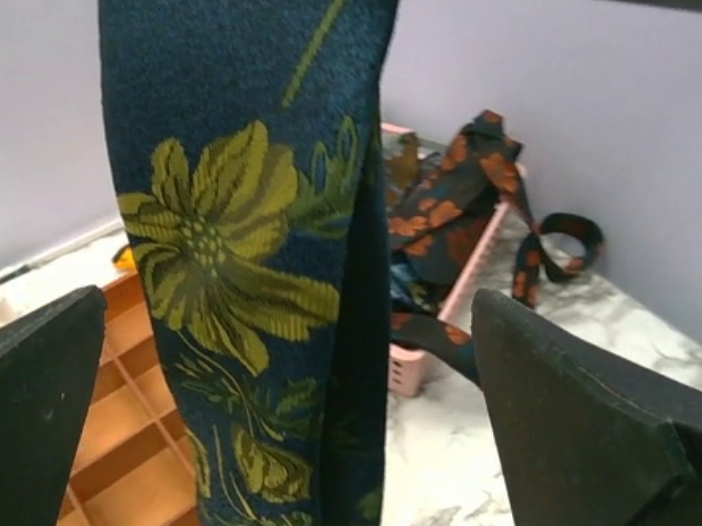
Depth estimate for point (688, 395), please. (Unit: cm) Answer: 8.9 cm.
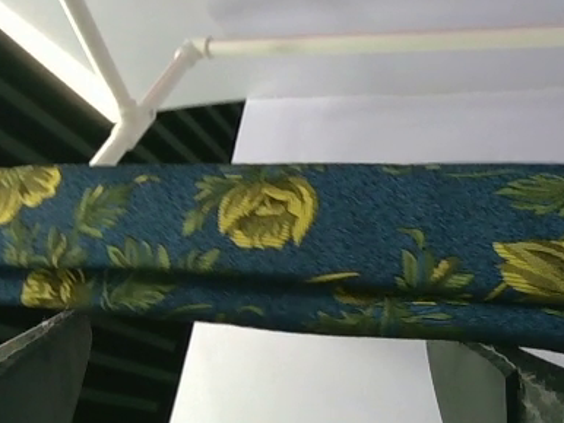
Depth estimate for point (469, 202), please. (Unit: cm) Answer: 11.4 cm.
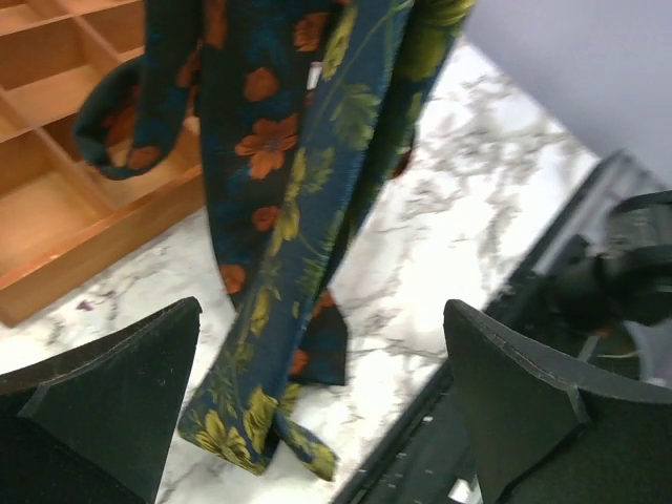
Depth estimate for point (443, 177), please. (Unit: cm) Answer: 44.7 cm.
